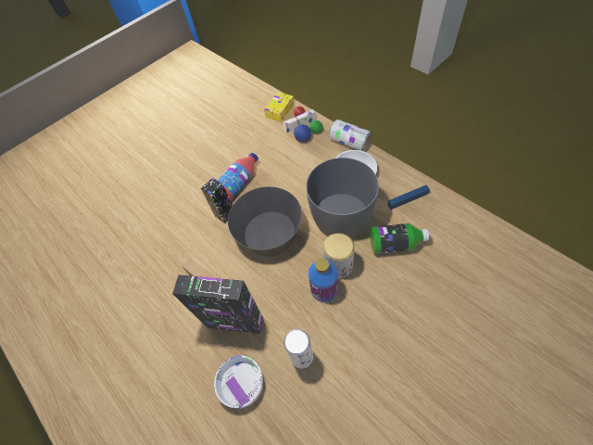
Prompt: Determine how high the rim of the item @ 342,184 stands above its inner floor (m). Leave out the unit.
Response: 0.138

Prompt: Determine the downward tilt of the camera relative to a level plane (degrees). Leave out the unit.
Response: 57

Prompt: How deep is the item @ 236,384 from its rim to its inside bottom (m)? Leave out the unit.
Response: 0.034

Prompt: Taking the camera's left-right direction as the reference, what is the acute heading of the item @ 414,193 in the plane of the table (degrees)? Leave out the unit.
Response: 23

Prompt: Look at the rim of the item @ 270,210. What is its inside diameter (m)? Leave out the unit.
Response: 0.191

